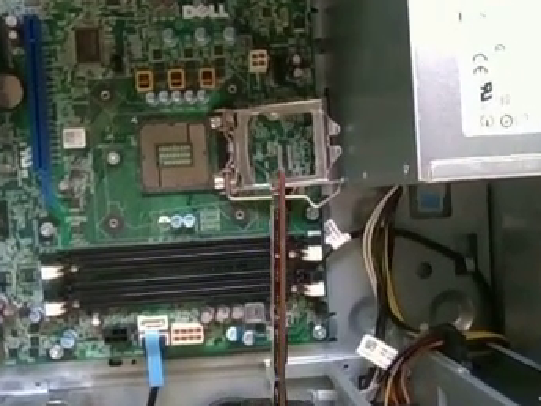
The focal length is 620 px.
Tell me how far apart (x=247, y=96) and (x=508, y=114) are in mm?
169

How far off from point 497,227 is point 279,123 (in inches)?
5.90

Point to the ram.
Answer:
(280, 299)

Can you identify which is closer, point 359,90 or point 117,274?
point 359,90

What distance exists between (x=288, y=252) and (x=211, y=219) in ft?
0.16

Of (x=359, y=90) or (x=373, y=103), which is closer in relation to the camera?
(x=373, y=103)

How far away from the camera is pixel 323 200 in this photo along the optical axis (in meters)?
0.36

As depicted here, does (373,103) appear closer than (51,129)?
Yes

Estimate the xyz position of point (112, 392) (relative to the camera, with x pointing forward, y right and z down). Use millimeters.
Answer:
(378, -99, 118)

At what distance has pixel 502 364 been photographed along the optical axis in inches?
12.34

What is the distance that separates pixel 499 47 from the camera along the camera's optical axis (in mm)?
241

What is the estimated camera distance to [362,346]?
1.174 feet

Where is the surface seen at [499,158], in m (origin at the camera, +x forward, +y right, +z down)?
(0.241, 0.087, -0.017)

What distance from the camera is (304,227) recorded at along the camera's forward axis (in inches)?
14.80

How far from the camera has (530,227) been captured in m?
0.34

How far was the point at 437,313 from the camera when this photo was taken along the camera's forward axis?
39.6 cm

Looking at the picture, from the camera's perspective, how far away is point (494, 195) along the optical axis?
1.293 feet

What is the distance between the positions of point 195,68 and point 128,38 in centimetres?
4.3
